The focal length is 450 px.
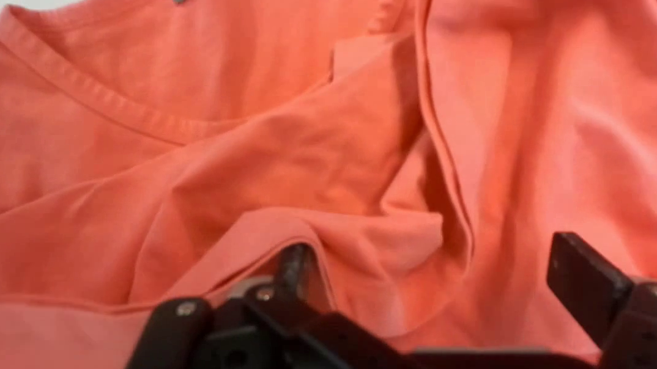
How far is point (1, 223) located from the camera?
185mm

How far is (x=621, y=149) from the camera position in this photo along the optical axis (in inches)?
6.96

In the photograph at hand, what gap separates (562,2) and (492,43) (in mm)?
32

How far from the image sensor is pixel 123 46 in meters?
0.214

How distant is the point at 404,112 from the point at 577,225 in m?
0.083

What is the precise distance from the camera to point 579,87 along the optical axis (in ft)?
0.595

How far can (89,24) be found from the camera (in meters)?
0.213

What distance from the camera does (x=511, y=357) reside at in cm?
9.3

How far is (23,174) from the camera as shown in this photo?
204 millimetres

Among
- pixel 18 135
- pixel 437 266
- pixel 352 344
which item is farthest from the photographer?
pixel 18 135

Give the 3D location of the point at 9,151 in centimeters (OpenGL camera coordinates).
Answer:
(-14.3, 1.5, -20.6)

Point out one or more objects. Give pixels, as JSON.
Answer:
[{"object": "shirt", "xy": [533, 121]}]

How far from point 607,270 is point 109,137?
0.202m

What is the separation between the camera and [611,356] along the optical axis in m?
0.083

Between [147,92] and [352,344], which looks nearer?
[352,344]

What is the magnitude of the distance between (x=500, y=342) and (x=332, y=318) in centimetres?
10.8

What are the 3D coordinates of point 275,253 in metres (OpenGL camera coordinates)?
(-0.017, -0.023, -0.147)

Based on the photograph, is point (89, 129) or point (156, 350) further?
point (89, 129)
